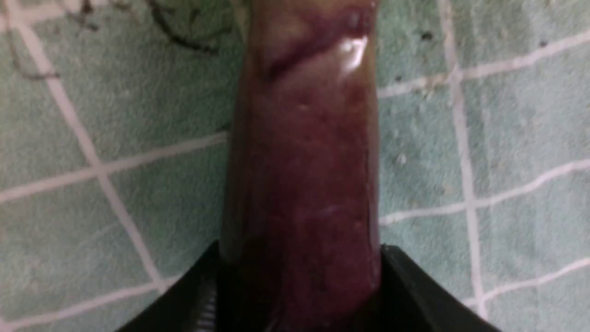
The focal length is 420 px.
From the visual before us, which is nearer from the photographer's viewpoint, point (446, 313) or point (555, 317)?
point (446, 313)

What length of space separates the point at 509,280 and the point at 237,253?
0.101 meters

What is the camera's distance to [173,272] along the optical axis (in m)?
0.122

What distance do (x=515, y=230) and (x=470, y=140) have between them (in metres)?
0.037

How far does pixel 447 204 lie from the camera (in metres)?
0.126

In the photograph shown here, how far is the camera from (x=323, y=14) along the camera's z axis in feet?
0.257

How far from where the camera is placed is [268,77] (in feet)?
0.261

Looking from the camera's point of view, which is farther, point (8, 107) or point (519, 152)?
point (519, 152)

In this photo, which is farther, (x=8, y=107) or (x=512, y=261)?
(x=512, y=261)

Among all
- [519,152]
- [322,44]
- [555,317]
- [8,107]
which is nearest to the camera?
[322,44]

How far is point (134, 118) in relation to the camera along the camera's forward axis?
104 mm

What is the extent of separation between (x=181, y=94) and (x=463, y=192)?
0.278 ft

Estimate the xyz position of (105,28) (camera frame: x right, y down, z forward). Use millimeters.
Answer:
(-43, -32, 95)

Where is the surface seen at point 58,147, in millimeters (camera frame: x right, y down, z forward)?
(-59, -6, 104)

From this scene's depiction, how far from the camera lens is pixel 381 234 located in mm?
128

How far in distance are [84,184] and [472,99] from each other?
10.5 cm

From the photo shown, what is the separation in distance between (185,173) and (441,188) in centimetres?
7.3

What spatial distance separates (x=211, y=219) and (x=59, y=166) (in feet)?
0.133

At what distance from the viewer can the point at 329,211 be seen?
0.083 meters

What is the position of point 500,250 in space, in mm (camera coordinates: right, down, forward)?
(66, 25, 135)

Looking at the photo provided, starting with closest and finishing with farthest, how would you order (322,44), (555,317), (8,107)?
(322,44), (8,107), (555,317)

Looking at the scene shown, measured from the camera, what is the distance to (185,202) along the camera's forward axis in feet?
0.375

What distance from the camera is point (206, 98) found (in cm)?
10.5
